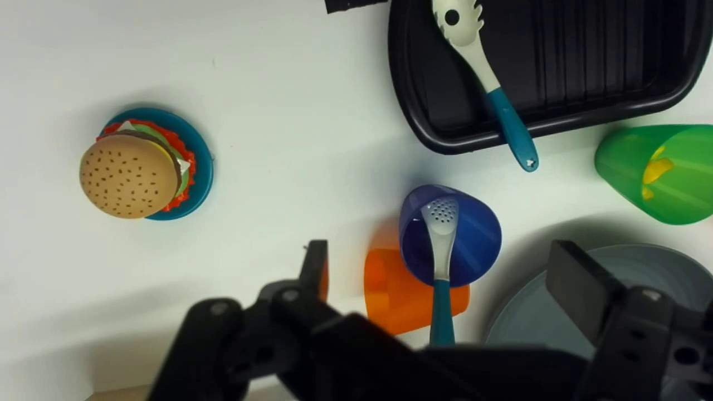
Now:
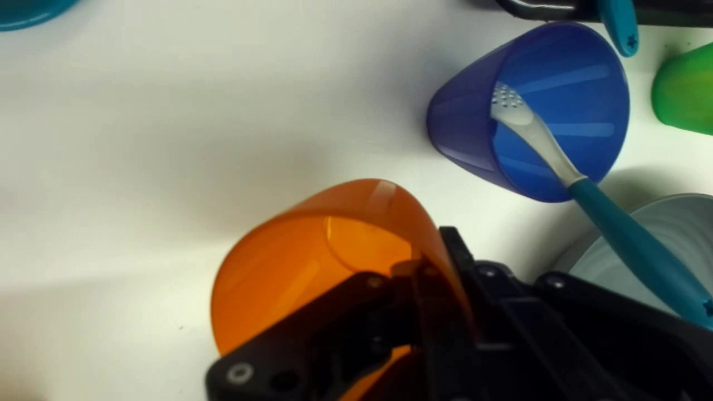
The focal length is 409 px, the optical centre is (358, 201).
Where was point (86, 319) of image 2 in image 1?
hidden
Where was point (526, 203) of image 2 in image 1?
hidden
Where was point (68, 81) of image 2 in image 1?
[206, 231]
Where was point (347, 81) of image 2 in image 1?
[346, 203]
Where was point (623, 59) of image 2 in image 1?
[561, 143]
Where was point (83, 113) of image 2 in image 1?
[215, 244]
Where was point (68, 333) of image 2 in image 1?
hidden
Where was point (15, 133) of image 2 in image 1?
[189, 258]
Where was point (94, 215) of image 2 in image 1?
[228, 289]
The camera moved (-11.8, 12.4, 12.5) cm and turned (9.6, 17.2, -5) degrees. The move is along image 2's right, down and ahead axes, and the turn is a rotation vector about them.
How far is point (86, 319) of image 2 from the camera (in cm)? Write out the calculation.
Match in image 1: hidden, so can't triangulate
Depth ≈ 20.5 cm
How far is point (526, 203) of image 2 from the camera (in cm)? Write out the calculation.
Match in image 1: hidden, so can't triangulate
Depth ≈ 28.0 cm
